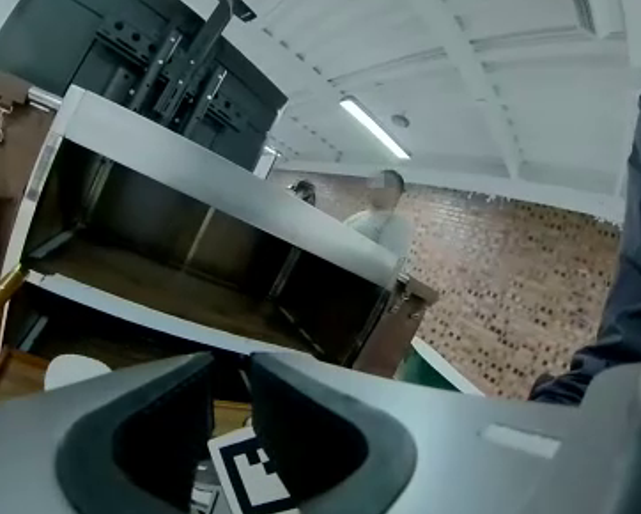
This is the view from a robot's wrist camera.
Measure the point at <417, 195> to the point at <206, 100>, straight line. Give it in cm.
Estimated: 367.2 centimetres.
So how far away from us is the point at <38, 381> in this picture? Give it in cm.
The camera is 23.7 centimetres from the point at <38, 381>.
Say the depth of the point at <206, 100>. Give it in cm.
I'd estimate 80.7 centimetres.
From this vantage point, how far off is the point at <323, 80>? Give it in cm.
Approximately 317.4 centimetres.
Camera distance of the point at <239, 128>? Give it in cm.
101.7 centimetres.
